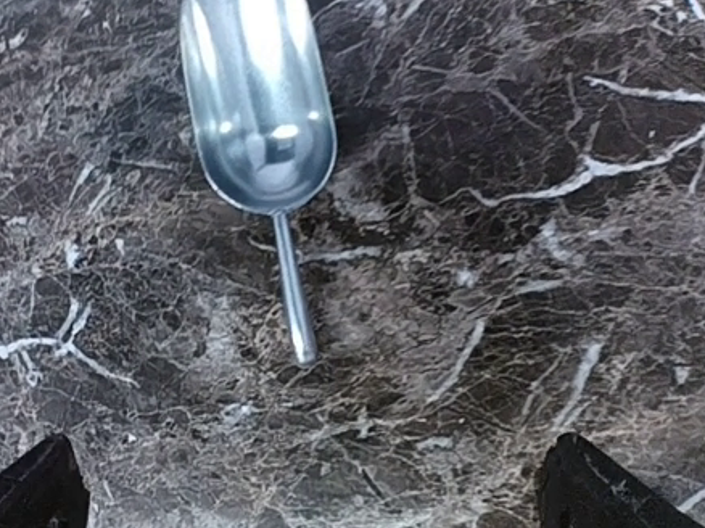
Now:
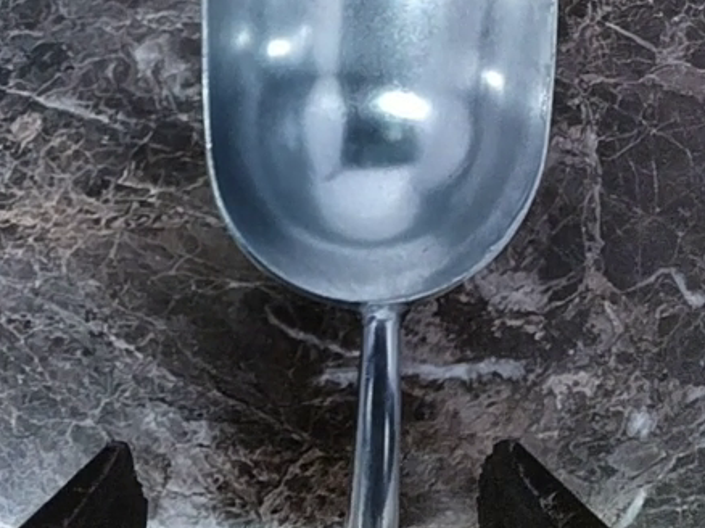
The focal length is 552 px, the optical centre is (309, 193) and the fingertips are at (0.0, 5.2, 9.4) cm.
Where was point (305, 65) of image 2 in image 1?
[241, 126]
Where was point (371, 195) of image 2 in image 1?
[278, 173]
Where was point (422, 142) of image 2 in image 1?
[296, 147]
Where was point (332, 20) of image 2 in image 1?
[247, 104]
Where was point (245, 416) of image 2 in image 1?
[243, 290]
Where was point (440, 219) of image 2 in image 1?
[306, 176]
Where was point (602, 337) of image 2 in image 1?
[426, 229]
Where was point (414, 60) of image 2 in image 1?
[287, 111]
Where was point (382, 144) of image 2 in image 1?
[281, 152]
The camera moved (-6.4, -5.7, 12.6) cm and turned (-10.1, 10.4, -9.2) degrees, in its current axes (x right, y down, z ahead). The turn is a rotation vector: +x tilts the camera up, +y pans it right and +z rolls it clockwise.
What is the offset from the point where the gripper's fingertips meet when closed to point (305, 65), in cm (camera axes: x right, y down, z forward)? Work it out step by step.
In image 1: (241, 126)
Lens distortion: small
With the camera's turn undone = (241, 126) rotated by (10.1, -10.4, 9.2) degrees = (152, 0)
Shift in x = 152 - 305 = -153 px
Pixels from centre = 152 - 309 = -157 px
Depth = (focal length · move right - pixels from centre · move ahead) / shift = (552 · (-6.4) - (-157) · 12.6) / (-153) = (-3532.8 - (-1978.2)) / (-153) = -1554.6 / (-153) = 10.2 cm
Right of the camera = (x - centre x) · depth / focal length = (305 - 309) · 10.2 / 552 = -0.1 cm
Down from the camera = (y - centre y) · depth / focal length = (65 - 193) · 10.2 / 552 = -2.4 cm
Offset = (right, down, depth) - fingertips = (-0.1, -2.4, 10.2) - (0.0, 5.2, 9.4) = (-0.1, -7.6, 0.8) cm
Between the fingers? no
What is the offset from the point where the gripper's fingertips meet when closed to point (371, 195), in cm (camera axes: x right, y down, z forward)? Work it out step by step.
In image 1: (278, 173)
Lens distortion: small
With the camera's turn undone = (278, 173) rotated by (10.1, -10.4, 9.2) degrees = (185, 59)
Shift in x = 185 - 371 = -186 px
Pixels from centre = 185 - 309 = -124 px
Depth = (focal length · move right - pixels from centre · move ahead) / shift = (552 · (-6.4) - (-124) · 12.6) / (-186) = (-3532.8 - (-1562.4)) / (-186) = -1970.4 / (-186) = 10.6 cm
Right of the camera = (x - centre x) · depth / focal length = (371 - 309) · 10.6 / 552 = 1.2 cm
Down from the camera = (y - centre y) · depth / focal length = (195 - 193) · 10.6 / 552 = 0.0 cm
Offset = (right, down, depth) - fingertips = (1.2, 0.0, 10.6) - (0.0, 5.2, 9.4) = (1.2, -5.2, 1.2) cm
Between the fingers? no
